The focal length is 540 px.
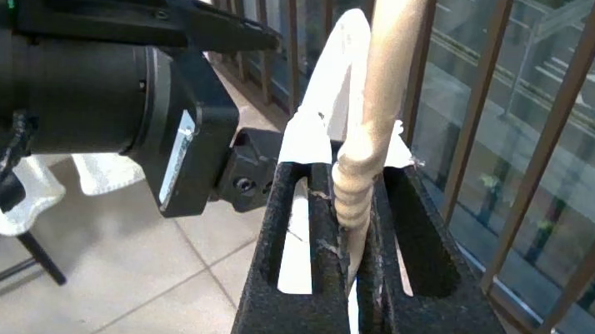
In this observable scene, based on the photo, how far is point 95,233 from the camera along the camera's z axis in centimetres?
159.7

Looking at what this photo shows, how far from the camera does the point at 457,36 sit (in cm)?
81.5

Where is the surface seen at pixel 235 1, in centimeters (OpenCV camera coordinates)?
(-16.6, -44.4, 142.3)

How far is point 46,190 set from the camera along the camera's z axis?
1139mm

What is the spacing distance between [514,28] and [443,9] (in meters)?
0.128

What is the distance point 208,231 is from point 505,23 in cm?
105.5

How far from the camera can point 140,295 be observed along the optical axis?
4.758ft

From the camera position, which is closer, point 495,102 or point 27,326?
point 495,102

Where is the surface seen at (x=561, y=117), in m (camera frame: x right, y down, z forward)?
(0.344, -0.064, 0.698)

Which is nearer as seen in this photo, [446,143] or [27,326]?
[446,143]

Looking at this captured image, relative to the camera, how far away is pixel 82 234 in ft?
5.238

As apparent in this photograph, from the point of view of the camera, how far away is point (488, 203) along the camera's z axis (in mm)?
935

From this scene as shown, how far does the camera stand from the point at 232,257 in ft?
4.861

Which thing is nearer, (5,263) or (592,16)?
(592,16)

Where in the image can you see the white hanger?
[394,14]

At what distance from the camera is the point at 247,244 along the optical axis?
1502mm

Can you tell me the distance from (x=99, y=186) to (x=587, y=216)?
942mm

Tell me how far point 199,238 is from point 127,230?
22.8cm
